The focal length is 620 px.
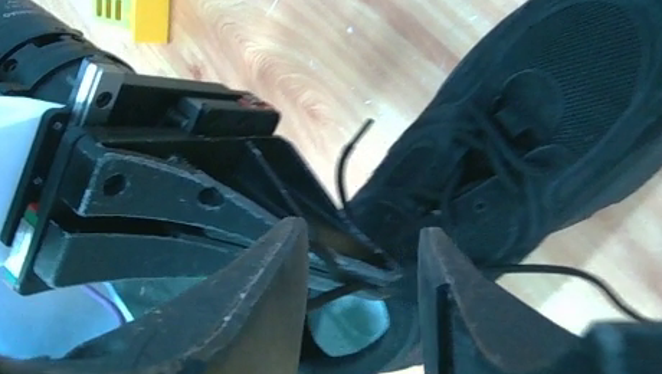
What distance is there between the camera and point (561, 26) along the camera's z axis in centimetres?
24.5

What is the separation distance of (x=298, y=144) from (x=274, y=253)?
1.048 feet

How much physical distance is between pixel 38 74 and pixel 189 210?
83mm

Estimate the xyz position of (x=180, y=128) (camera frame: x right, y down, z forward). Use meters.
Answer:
(-0.055, -0.022, 0.233)

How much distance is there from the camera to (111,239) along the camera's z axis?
20.4 cm

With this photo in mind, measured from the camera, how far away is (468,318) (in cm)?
8.5

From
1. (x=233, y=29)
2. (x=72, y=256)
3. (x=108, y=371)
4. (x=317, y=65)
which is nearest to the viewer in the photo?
(x=108, y=371)

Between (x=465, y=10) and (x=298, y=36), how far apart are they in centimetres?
13.0

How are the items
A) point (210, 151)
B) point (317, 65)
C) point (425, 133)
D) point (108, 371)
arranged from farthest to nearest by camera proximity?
point (317, 65), point (425, 133), point (210, 151), point (108, 371)

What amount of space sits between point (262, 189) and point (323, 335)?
0.330ft

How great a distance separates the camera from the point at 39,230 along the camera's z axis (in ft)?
0.655

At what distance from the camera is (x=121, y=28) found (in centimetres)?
50.7

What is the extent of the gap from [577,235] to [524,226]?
0.073 metres

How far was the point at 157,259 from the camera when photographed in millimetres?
218

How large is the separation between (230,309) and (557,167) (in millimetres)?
186

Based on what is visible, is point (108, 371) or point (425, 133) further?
point (425, 133)

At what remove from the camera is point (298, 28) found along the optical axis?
424 mm

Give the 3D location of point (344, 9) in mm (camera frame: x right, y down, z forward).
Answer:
(10, -115, 395)

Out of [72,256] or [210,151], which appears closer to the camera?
[72,256]

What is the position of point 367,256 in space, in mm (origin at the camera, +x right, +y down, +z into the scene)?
(15, 27, 244)

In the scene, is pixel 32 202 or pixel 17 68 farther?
pixel 17 68

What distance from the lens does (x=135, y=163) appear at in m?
0.195

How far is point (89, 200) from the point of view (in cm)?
19.0
